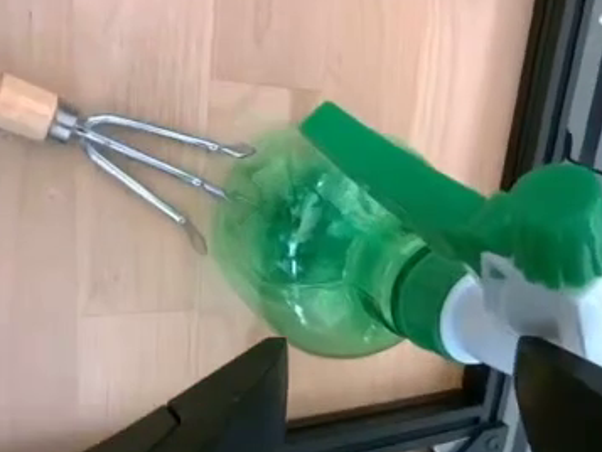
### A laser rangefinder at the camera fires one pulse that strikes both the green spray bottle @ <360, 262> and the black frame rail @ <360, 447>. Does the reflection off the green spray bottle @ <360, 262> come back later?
no

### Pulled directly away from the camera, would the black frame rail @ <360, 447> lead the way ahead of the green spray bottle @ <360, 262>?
yes

